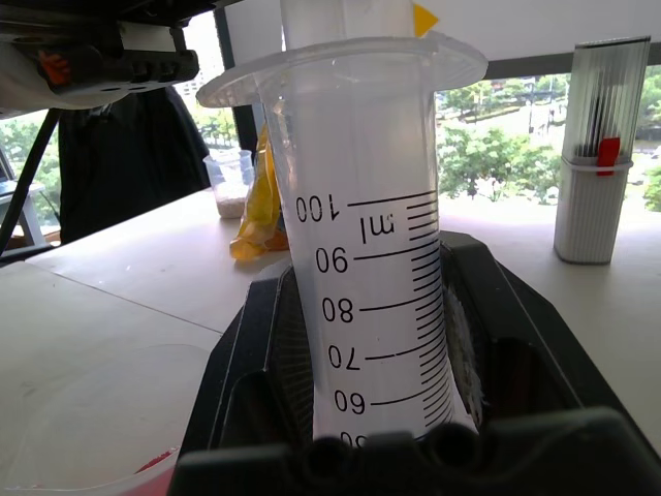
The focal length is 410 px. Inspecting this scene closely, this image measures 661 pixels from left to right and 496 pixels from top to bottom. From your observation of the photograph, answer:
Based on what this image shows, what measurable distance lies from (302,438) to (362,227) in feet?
0.126

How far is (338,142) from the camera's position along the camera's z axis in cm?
7.5

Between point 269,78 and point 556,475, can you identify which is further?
point 269,78

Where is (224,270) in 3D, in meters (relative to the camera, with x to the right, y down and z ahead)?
(-0.122, 0.028, 0.501)

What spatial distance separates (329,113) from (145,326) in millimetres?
392

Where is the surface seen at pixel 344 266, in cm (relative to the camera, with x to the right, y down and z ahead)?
(0.4, 0.4, 7.9)

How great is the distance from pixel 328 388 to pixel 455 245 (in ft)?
0.134

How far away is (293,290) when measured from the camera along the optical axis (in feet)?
0.290

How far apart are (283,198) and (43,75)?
0.093 metres

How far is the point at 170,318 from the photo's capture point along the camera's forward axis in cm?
41.4

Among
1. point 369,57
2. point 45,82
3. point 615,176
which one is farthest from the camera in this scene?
point 615,176

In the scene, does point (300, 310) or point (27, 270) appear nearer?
point (300, 310)

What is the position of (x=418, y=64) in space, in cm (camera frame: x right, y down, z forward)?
(1.7, -3.4, 7.5)

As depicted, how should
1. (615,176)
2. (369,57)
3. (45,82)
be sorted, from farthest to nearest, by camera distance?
(615,176)
(45,82)
(369,57)

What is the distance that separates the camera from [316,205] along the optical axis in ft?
0.257

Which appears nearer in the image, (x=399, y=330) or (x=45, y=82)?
(x=399, y=330)

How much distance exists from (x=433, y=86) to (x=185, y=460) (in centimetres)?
7.8

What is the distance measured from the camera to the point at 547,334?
62mm

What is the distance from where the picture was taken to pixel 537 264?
0.407 m

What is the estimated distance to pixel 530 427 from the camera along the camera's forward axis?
2.22 inches

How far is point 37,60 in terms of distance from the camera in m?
0.121

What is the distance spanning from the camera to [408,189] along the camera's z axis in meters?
0.077

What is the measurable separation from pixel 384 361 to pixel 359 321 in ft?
0.034
